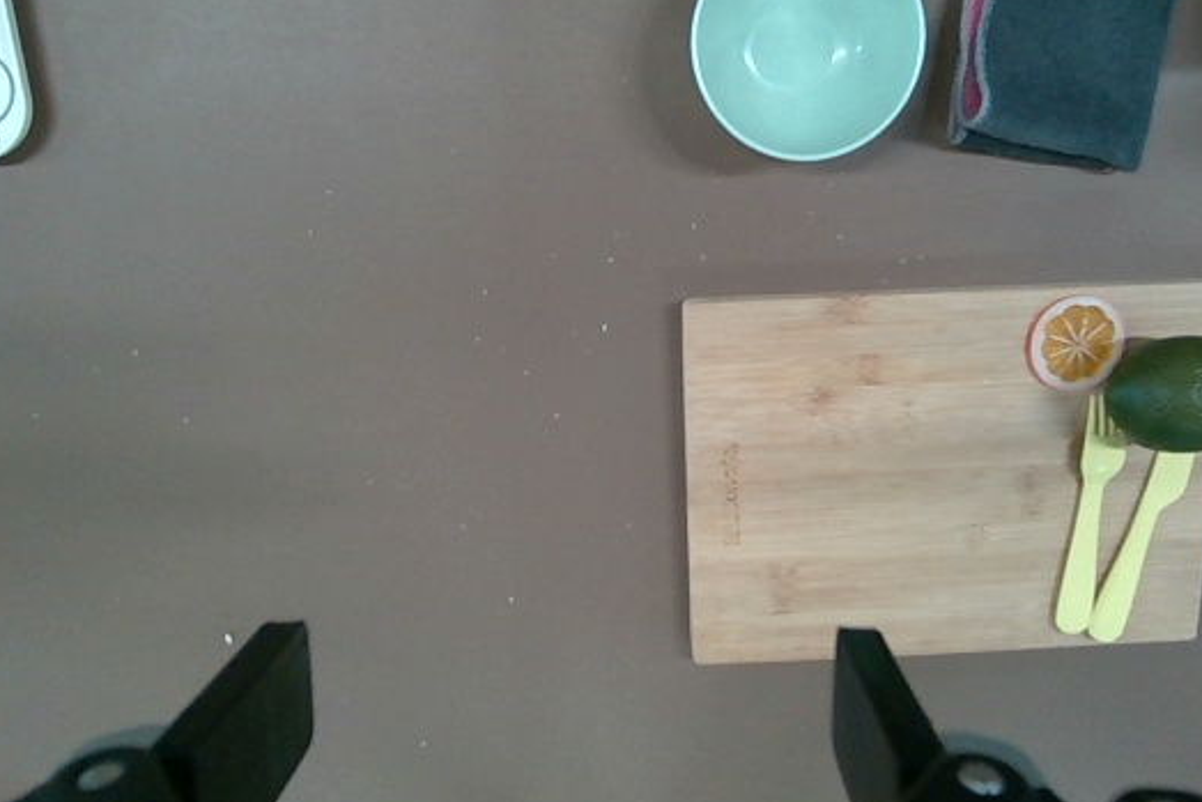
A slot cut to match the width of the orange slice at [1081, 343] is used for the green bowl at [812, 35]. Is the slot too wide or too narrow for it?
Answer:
too narrow
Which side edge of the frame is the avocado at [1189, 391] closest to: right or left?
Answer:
right
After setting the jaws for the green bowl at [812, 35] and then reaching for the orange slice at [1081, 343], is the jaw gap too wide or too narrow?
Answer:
too wide
